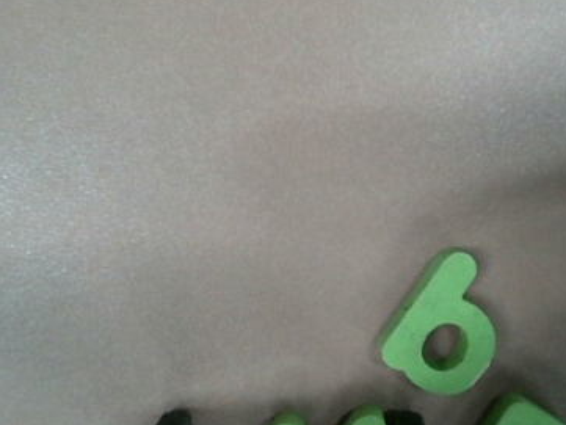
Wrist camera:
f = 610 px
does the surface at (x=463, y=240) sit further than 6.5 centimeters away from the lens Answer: yes
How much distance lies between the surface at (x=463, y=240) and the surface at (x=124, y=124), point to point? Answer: 8.7 centimeters
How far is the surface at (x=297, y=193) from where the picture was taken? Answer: 14.8 centimeters
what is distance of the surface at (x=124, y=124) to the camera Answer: 15.0 centimeters
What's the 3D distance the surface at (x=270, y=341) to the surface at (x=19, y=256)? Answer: 6.5 centimeters
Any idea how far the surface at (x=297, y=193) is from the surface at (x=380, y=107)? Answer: 2.9 centimeters
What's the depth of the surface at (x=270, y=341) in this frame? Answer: 15.1 centimeters
